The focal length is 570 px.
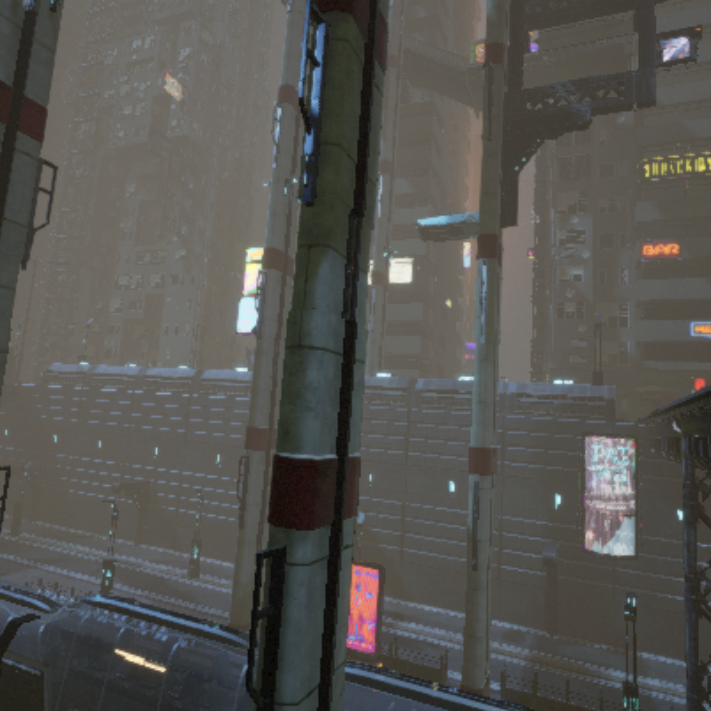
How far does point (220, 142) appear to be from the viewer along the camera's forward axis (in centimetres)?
6700

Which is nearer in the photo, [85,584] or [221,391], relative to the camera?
[85,584]

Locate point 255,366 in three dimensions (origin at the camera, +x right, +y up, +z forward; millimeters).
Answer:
(-4998, -525, 27744)

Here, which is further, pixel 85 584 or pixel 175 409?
pixel 175 409

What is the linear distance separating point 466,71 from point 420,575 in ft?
123

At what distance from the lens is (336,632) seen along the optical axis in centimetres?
1007

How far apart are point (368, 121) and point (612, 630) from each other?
105ft

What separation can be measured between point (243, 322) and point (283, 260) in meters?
3.86

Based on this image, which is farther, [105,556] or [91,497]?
[91,497]

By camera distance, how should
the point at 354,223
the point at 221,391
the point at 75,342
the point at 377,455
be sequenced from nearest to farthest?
the point at 354,223, the point at 377,455, the point at 221,391, the point at 75,342

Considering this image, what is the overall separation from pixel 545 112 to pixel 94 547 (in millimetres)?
41375

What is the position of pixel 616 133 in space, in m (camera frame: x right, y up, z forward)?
(21.25, 18.29, 47.08)

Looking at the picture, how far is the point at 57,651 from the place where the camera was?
659 inches

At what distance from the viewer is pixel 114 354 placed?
2642 inches

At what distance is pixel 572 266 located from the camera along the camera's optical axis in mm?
46007

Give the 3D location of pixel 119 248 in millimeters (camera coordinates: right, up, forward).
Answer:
(-29806, 13532, 68968)

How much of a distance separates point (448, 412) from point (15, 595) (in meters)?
25.6

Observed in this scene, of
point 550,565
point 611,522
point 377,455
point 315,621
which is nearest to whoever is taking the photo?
point 315,621

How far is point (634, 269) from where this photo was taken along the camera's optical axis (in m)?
45.7

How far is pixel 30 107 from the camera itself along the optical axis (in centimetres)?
1530

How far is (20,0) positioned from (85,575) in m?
32.2

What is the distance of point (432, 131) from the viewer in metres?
52.8

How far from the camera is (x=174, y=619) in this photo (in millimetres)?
15641
